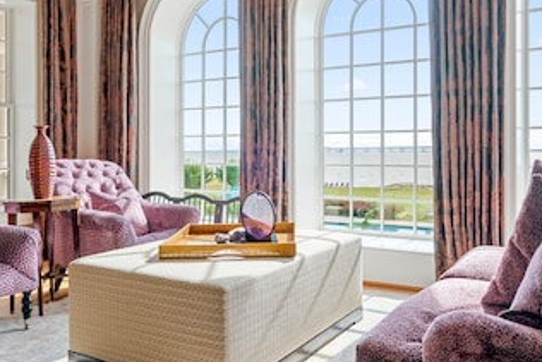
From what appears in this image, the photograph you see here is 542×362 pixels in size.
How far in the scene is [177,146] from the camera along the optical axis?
225 inches

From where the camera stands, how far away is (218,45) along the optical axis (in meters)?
5.37

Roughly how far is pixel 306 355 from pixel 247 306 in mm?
630

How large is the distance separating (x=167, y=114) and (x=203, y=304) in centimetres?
382

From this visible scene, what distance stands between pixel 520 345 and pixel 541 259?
26 centimetres

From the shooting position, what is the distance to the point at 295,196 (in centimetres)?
442

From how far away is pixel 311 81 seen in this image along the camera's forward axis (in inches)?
182

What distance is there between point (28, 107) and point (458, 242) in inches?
162

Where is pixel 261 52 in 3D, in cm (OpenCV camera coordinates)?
(-7, -109, 442)

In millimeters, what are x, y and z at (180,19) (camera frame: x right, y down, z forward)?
(-930, -1705, 5583)

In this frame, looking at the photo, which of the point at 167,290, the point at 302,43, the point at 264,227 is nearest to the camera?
the point at 167,290

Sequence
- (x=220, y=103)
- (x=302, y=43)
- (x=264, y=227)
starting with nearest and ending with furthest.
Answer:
(x=264, y=227) → (x=302, y=43) → (x=220, y=103)

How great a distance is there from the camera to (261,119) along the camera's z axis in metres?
4.45

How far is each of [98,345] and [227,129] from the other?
3.11 meters

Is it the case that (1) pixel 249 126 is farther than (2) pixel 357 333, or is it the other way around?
(1) pixel 249 126

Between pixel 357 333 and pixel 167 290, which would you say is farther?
pixel 357 333

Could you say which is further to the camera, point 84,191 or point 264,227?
point 84,191

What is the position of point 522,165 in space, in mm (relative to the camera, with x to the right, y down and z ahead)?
(1739, -106, 3505)

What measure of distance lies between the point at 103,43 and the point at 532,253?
16.0 ft

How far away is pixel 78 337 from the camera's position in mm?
2537

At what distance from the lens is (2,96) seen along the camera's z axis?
17.1 feet

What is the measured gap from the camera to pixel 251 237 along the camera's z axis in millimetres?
2712

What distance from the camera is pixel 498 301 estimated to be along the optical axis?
1819 mm
